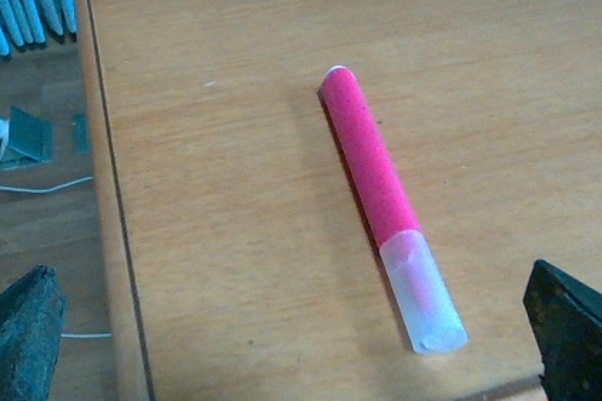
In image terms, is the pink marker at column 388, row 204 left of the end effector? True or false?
False

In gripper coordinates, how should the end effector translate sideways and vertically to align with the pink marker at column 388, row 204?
1.8 inches to the right and 1.5 inches down

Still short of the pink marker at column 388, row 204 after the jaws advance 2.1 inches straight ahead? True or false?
True

